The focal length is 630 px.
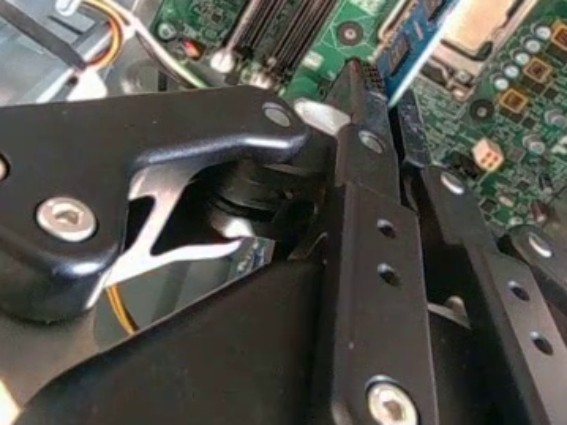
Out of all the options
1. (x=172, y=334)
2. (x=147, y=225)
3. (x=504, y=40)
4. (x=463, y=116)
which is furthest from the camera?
(x=463, y=116)

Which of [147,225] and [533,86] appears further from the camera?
[533,86]

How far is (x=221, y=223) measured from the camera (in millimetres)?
116

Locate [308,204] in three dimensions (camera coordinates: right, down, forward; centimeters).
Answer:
(0.5, -0.2, 11.9)

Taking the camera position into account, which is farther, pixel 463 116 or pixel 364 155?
pixel 463 116

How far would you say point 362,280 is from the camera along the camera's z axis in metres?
0.083

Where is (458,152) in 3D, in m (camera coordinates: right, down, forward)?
(0.089, -0.030, 0.310)

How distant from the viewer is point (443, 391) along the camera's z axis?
0.266 feet

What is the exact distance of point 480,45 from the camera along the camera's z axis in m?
0.271

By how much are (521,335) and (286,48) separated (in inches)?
8.70

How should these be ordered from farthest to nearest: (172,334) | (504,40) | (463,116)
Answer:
(463,116) > (504,40) > (172,334)

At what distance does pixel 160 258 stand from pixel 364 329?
44 millimetres

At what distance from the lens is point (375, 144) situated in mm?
126

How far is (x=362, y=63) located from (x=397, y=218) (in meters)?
0.076

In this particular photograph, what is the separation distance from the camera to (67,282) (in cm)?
7.2

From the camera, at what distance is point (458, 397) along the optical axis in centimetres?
8.1

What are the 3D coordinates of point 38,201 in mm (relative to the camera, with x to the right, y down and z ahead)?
(-29, -1, 77)

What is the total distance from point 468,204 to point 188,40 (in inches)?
7.98

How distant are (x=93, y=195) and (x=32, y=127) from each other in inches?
0.57

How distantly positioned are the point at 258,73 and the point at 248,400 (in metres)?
0.237

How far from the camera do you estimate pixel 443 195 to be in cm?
12.1

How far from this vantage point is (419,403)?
0.229 feet
